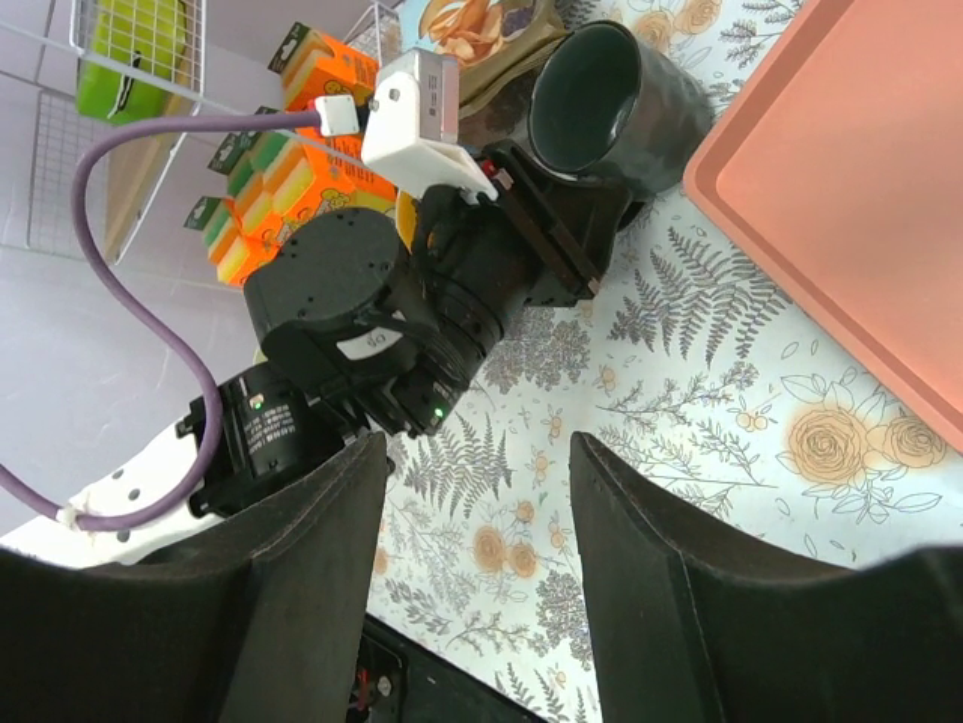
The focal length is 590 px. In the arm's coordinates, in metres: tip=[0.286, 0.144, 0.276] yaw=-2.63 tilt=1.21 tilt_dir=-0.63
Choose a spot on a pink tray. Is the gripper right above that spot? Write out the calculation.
Pink tray: pixel (828, 172)
Where the gripper would land: (833, 451)
Offset right in the picture ≈ 0.016 m
Offset up in the picture ≈ 0.151 m
Picture right, in the arm's axes = (cos(yaw), sin(yaw)) = (cos(-2.63), sin(-2.63)) = (-0.872, -0.490)
Picture up, in the arm's axes = (-sin(yaw), cos(yaw)) = (0.490, -0.872)
Move = offset right × picture right + offset up × picture up = 0.016 × (-0.872, -0.490) + 0.151 × (0.490, -0.872) = (0.060, -0.140) m
Target = tip + move = (0.286, 0.144) + (0.060, -0.140) = (0.346, 0.004) m
Length of the move = √(0.060² + (-0.140)²) = 0.152 m
Lined up (within 0.02 m)? 0.152 ≥ 0.02, so no
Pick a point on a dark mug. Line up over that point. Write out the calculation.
Dark mug: pixel (593, 112)
Where the gripper would land: (833, 451)
Offset right in the picture ≈ -0.114 m
Offset up in the picture ≈ 0.230 m
Picture right, in the arm's axes = (cos(yaw), sin(yaw)) = (cos(-2.63), sin(-2.63)) = (-0.872, -0.490)
Picture up, in the arm's axes = (-sin(yaw), cos(yaw)) = (0.490, -0.872)
Move = offset right × picture right + offset up × picture up = -0.114 × (-0.872, -0.490) + 0.230 × (0.490, -0.872) = (0.212, -0.145) m
Target = tip + move = (0.286, 0.144) + (0.212, -0.145) = (0.498, -0.001) m
Length of the move = √(0.212² + (-0.145)²) = 0.257 m
Lined up before the move (within 0.02 m)? 0.257 ≥ 0.02, so no
